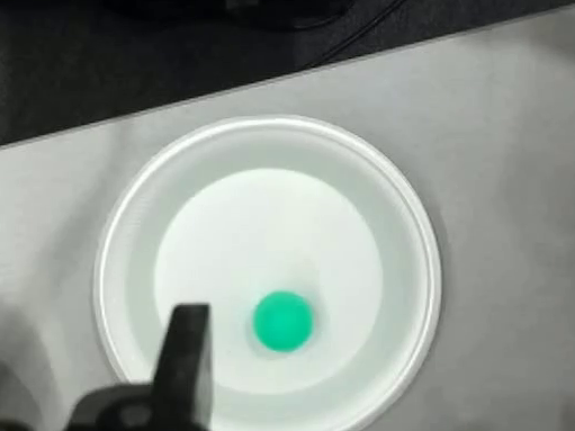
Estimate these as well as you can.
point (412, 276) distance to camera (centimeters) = 54.3
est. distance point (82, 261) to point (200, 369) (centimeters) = 43.6
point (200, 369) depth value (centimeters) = 13.2
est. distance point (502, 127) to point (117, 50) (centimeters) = 85.9
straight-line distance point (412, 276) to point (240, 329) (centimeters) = 12.0
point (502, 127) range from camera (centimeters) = 55.7
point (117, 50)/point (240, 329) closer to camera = point (240, 329)
